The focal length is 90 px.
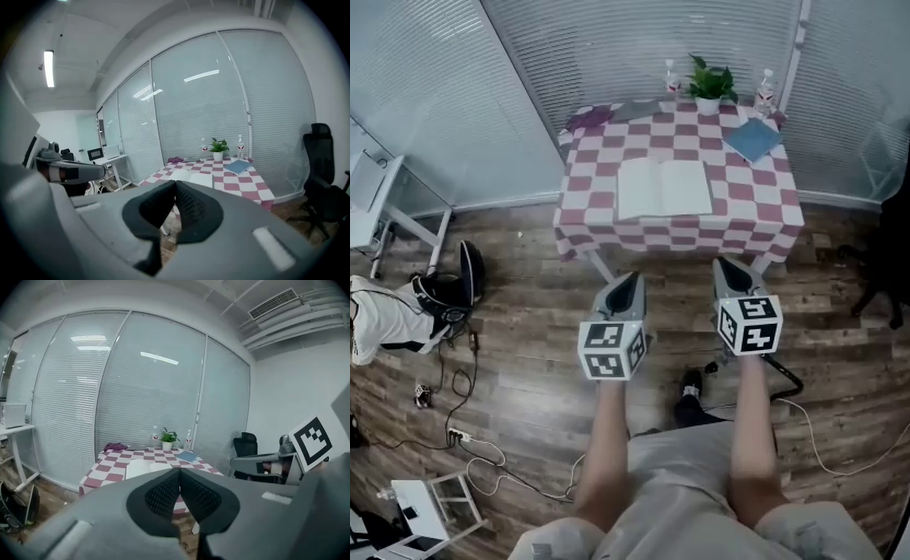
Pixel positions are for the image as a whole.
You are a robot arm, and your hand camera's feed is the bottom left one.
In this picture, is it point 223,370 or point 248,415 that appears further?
point 248,415

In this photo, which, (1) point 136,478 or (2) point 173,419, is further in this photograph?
(2) point 173,419

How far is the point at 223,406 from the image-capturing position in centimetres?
122.4

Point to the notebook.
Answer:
(143,466)

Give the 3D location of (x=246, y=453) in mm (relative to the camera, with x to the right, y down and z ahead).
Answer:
(1123, 526, 1184)

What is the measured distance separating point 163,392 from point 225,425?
972 mm

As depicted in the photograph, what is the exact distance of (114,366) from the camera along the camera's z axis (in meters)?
0.799

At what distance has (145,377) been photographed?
0.900m

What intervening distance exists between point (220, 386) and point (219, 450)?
937 mm

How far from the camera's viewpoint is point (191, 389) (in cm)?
106.1

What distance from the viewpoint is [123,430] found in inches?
34.21

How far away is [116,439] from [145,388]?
0.591 m

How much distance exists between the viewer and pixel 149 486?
0.208ft

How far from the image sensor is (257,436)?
124.5cm

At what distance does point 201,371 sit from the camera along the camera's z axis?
109.2cm

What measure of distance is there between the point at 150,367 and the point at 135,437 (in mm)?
752

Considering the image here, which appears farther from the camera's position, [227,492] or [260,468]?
[260,468]

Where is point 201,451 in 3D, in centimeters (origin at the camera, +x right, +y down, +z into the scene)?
(35.6, 41.1, 115.5)
